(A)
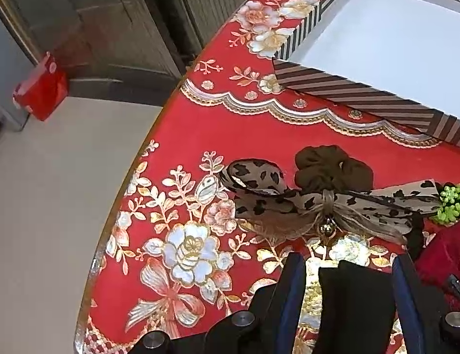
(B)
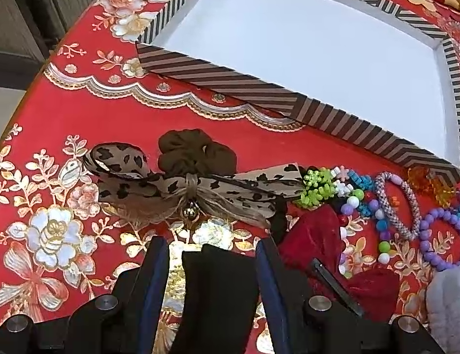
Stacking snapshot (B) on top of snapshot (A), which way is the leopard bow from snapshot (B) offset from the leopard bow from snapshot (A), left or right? Left.
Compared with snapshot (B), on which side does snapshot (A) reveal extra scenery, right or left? Left.
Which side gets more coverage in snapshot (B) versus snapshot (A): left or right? Right.
